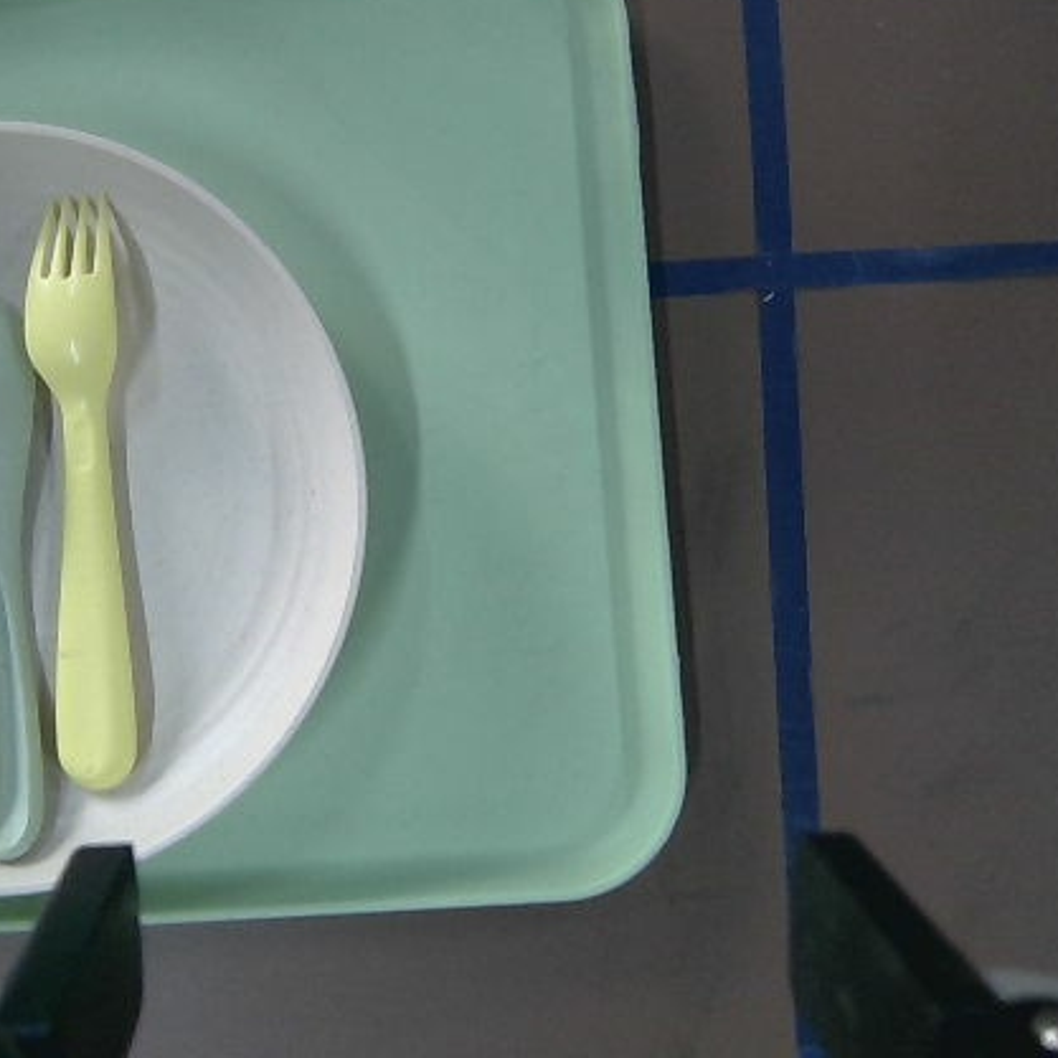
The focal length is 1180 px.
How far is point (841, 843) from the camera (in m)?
0.14
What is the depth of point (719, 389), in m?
0.32
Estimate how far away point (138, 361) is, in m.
0.33
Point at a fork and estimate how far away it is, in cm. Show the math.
Pixel: (69, 328)
Edge pixels: (65, 198), (93, 788)
Span in the image = sqrt((93 - 65)**2 + (788 - 198)**2) = 591 px
Real span ~ 15.9 cm
Depth = focal length * real span / span in the image = 1180 * 15.9 / 591 = 31.7 cm
